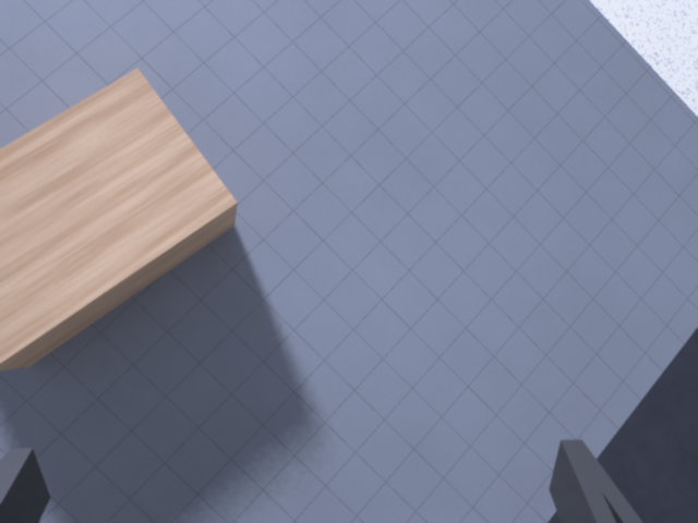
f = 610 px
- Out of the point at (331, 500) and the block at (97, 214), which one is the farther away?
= point at (331, 500)
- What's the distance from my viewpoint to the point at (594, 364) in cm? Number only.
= 20.1
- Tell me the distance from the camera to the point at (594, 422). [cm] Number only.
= 19.9
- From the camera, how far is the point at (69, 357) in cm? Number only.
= 16.9
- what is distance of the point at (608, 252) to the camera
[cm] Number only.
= 20.7
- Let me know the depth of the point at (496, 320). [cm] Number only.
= 19.6
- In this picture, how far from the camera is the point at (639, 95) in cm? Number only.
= 21.7
